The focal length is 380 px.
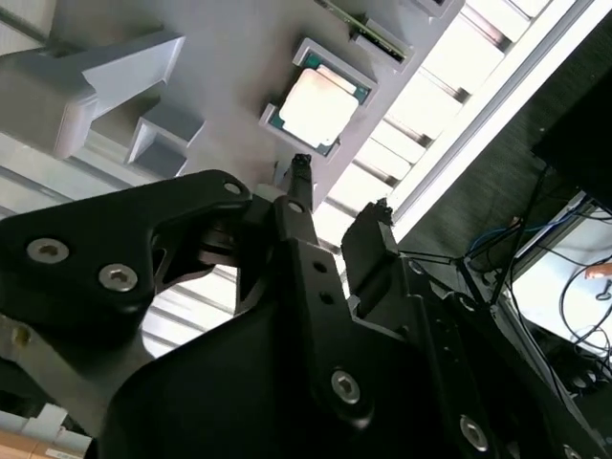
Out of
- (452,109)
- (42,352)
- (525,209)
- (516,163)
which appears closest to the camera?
(42,352)

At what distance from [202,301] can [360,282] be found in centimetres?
28.4

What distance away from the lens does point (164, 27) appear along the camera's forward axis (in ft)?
0.79

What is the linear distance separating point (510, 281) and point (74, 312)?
142.2 cm

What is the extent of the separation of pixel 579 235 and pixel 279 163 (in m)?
1.24

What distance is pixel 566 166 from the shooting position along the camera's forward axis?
1.02 metres

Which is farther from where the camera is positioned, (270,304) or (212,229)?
(212,229)

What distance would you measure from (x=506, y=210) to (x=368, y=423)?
1.41 m

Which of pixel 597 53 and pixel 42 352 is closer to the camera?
pixel 42 352

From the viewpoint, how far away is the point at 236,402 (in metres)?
0.06

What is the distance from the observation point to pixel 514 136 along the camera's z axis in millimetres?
1145

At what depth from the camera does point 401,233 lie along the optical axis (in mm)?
330

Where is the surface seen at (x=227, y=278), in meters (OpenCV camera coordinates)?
(-0.074, 0.049, 0.362)

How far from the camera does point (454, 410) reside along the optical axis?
0.07 m

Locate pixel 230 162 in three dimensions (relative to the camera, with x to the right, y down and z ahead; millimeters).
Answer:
(-56, -50, 291)

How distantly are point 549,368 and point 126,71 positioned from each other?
1.24 metres

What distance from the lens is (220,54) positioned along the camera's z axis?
25.0 centimetres

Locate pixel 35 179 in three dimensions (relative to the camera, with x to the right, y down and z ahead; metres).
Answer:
(-0.221, -0.040, 0.309)

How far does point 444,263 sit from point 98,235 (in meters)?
1.32

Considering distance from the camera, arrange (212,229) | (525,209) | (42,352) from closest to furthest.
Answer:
(42,352) < (212,229) < (525,209)

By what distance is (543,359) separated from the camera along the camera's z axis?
41.92 inches

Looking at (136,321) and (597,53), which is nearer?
(136,321)

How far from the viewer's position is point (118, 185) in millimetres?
312
